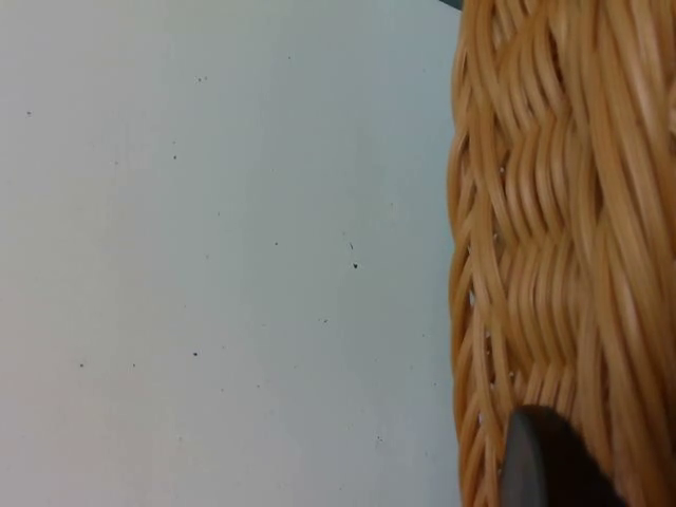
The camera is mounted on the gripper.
how far away is pixel (217, 484) from the camera in this shot
Round it.
Answer:
0.27 m
Camera distance of pixel (324, 364)? Round it.
Answer:
0.31 m
What's the camera's distance to pixel (258, 406)? Round it.
Answer:
0.29 m
what is the distance from camera to pixel (380, 49) minus the distance to pixel (78, 251)
Round it.
Answer:
0.12 m
